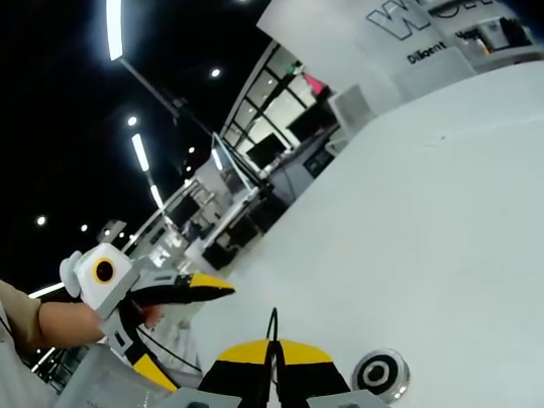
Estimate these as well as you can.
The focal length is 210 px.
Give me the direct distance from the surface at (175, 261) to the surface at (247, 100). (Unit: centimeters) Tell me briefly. Around 375 cm.
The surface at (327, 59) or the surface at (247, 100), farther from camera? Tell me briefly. The surface at (247, 100) is deeper.
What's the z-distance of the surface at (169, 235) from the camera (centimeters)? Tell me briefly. Around 440 cm.
